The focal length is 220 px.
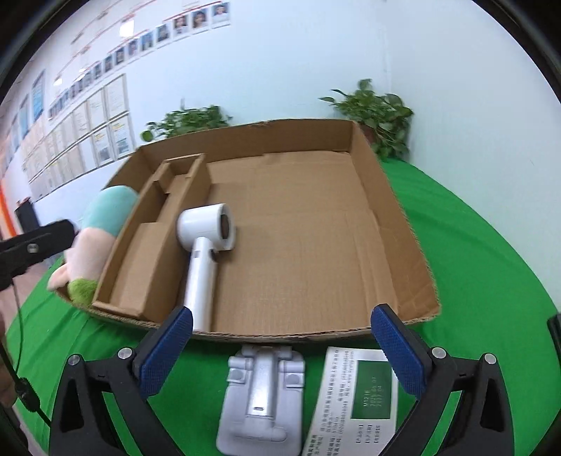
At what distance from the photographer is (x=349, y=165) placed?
0.356 m

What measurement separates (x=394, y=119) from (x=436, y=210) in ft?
1.931

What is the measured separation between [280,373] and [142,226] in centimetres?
24.8

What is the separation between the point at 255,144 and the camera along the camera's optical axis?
383 millimetres

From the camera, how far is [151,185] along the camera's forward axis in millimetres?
281

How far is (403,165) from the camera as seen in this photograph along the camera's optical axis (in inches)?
29.63

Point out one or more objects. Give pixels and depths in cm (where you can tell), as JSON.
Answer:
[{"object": "white hair dryer", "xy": [203, 246], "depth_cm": 22.7}, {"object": "open cardboard box", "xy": [396, 196]}, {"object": "plush toy", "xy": [102, 225], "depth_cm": 20.3}, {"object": "grey folding stand", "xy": [261, 393], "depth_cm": 14.3}, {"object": "green label", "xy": [358, 400]}]

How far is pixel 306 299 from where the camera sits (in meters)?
0.220

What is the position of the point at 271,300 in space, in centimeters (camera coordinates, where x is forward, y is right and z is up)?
(22.2, -0.8, -6.4)

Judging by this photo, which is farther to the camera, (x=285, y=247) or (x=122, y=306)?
(x=285, y=247)

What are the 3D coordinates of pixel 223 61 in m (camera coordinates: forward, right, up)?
(0.861, -0.316, 1.015)

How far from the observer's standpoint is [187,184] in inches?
10.48

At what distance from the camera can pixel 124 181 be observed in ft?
1.091

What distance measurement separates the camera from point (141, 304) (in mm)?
166

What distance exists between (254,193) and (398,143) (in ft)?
2.683

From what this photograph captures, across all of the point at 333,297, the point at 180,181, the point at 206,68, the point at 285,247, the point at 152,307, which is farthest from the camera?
the point at 206,68

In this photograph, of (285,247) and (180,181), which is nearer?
(285,247)

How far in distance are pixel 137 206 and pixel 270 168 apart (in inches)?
9.22
